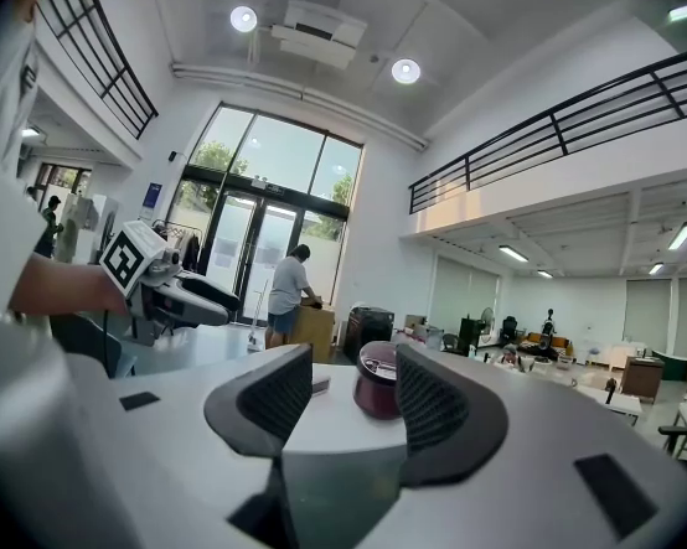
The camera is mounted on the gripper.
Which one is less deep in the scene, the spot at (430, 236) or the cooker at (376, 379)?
In this photo, of the spot at (430, 236) and the cooker at (376, 379), the one closer to the camera is the cooker at (376, 379).

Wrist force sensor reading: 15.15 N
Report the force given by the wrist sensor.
The wrist force sensor reads 15.15 N.

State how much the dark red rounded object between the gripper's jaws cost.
I can't tell what it cost from a photo.

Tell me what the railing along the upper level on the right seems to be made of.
The railing appears to be made of black-painted metal.

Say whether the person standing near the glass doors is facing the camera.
No, the person by the doors is not facing the camera.

